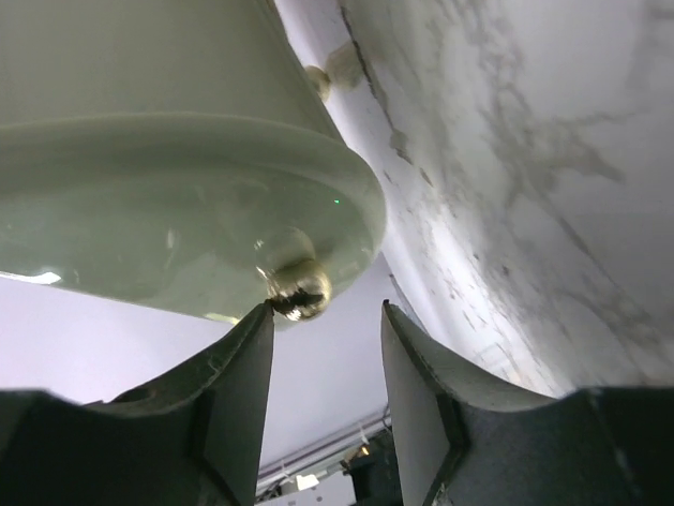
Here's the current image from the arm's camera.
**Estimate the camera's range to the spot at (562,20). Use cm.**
Approx. 5.0 cm

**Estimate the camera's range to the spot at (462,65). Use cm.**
Approx. 8.0 cm

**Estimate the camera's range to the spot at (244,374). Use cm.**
Approx. 9.7 cm

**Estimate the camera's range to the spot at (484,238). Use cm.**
Approx. 12.0 cm

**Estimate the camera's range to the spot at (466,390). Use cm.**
Approx. 7.4 cm

